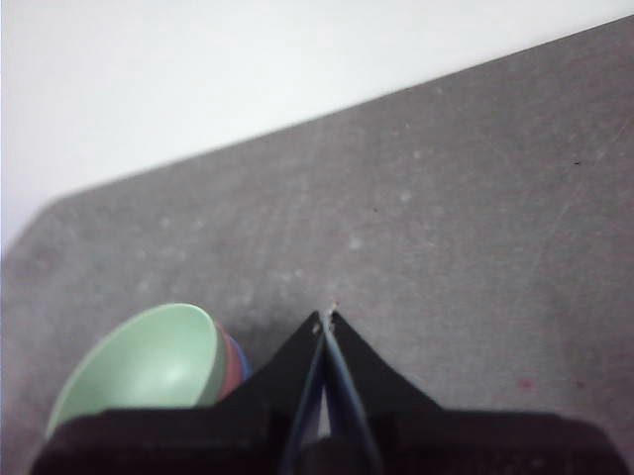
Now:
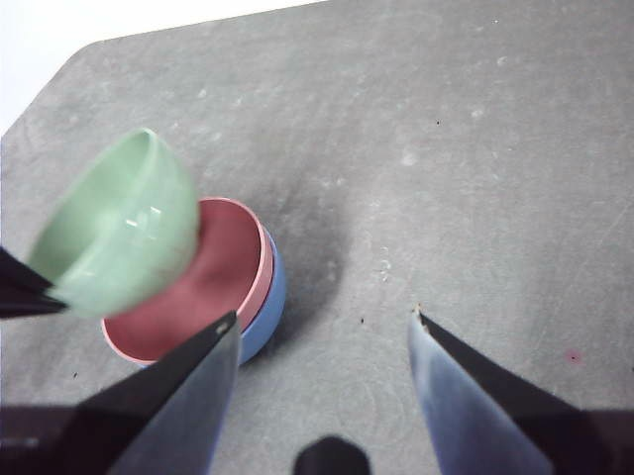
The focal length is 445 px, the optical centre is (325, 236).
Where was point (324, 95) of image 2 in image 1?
[275, 205]
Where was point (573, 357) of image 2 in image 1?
[526, 385]
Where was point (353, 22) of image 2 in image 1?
[292, 144]
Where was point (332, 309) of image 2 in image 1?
hidden
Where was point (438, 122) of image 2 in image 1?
[375, 209]
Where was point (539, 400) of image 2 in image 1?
on the gripper
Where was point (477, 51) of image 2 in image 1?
[397, 151]
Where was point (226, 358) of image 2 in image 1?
on the gripper
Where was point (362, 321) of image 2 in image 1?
hidden
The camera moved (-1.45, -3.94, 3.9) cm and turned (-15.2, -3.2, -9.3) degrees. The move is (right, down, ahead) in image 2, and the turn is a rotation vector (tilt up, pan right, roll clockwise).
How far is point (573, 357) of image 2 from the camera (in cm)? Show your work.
Match in image 1: (526, 385)
Lens distortion: small
Corrected for the turn = (526, 385) rotated by (15.2, 3.2, 9.3) degrees = (527, 295)
Disparity in y = 295 - 357 = -62 px
Pixels from centre = 295 - 236 = 59 px
Depth = (focal length * move down - pixels from centre * move ahead) / disparity = (445 * (-3.94) - 59 * 3.9) / (-62) = (-1753.3 - 230.1) / (-62) = -1983.4 / (-62) = 32.0 cm
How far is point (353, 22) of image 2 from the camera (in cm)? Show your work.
Match in image 1: (292, 144)
Lens distortion: small
Corrected for the turn = (292, 144) rotated by (15.2, 3.2, 9.3) degrees = (342, 9)
Disparity in y = 9 - 22 = -13 px
Pixels from centre = 9 - 236 = -227 px
Depth = (focal length * move down - pixels from centre * move ahead) / disparity = (445 * (-3.94) - (-227) * 3.9) / (-13) = (-1753.3 - (-885.3)) / (-13) = -868 / (-13) = 66.8 cm
